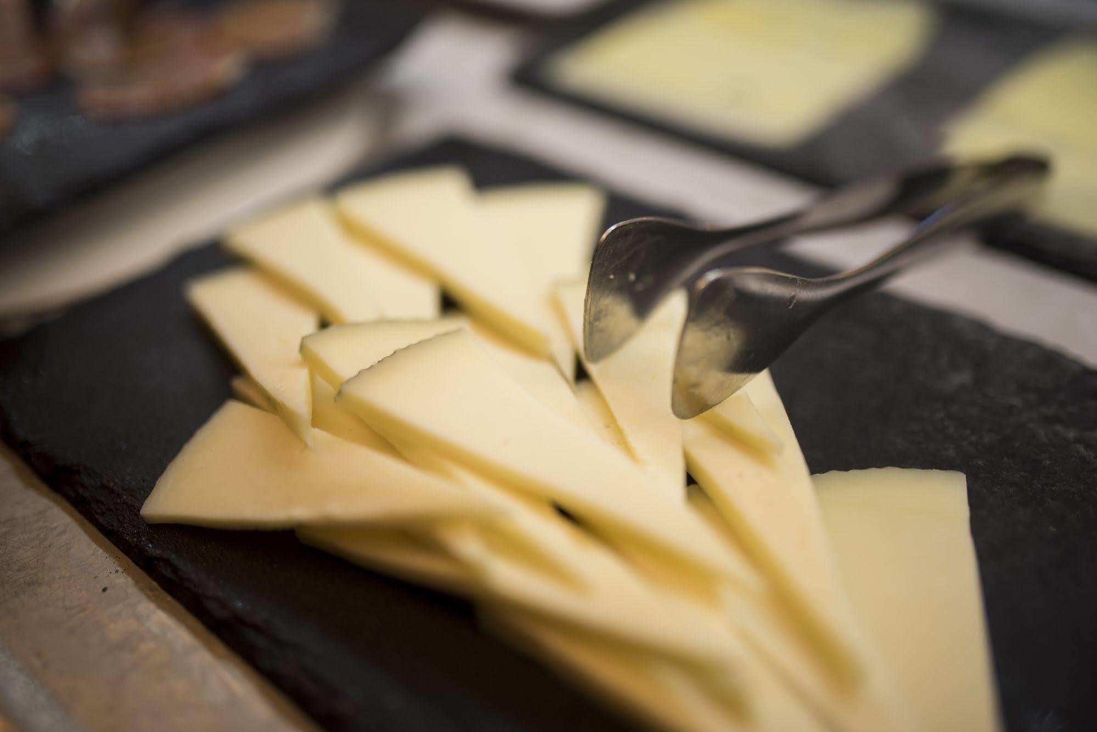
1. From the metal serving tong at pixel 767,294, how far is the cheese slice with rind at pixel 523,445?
Approximately 6.6 cm.
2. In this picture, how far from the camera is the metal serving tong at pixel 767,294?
25.2 cm, roughly.
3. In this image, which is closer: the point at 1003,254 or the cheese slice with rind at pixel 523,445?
The cheese slice with rind at pixel 523,445 is closer to the camera.
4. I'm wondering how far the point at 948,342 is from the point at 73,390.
I get 23.7 cm.
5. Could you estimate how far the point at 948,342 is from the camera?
30.0 cm, roughly.
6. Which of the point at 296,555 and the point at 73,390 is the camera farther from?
It would be the point at 73,390.
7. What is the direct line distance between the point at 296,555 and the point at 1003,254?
My estimate is 23.7 cm.
